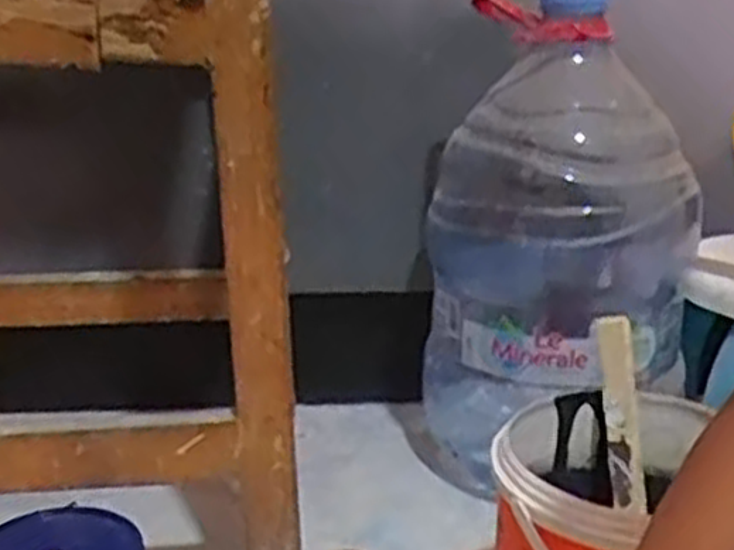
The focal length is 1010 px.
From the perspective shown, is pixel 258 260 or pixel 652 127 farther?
pixel 652 127

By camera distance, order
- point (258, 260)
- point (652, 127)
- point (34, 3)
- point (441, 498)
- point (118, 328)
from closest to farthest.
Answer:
point (34, 3)
point (258, 260)
point (652, 127)
point (441, 498)
point (118, 328)

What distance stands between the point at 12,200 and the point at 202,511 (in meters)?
0.34

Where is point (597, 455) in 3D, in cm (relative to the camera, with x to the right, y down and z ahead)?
(16.9, 13.3, 74.5)

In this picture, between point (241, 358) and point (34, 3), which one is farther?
point (241, 358)

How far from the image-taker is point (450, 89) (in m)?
1.06

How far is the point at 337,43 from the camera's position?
88.1 centimetres

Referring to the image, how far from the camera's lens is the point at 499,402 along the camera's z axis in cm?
102.8

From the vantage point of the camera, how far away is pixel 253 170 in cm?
66.0

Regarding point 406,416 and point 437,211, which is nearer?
point 437,211

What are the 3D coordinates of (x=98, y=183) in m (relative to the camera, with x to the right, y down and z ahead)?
(-0.253, -0.087, 0.947)

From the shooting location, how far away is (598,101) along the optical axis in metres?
0.83

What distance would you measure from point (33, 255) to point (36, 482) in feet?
1.11

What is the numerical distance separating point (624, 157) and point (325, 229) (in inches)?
12.47

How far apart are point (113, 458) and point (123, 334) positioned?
353mm

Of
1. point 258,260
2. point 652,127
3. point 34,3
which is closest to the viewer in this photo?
point 34,3

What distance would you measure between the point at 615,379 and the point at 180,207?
1.633 feet

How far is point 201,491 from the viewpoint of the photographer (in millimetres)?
825

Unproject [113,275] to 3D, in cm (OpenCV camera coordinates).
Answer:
(-25.7, 0.0, 102.3)

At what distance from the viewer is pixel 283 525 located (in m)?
0.76

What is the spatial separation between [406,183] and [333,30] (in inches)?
9.75

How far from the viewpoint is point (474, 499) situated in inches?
36.88

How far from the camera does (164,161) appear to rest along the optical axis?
100.2 cm
